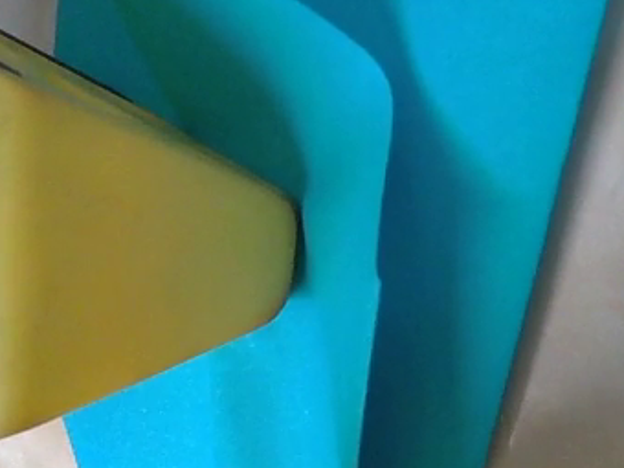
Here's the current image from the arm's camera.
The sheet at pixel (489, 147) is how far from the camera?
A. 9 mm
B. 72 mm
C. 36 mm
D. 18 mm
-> B
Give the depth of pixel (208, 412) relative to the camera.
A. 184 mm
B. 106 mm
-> B
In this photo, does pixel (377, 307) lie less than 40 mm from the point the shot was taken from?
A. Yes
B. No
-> B
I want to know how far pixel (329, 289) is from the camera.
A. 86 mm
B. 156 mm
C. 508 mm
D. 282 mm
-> A
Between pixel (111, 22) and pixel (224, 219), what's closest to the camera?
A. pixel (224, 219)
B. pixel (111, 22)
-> A
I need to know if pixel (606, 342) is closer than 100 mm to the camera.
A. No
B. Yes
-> B
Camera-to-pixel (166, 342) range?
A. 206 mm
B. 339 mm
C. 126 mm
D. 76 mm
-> D
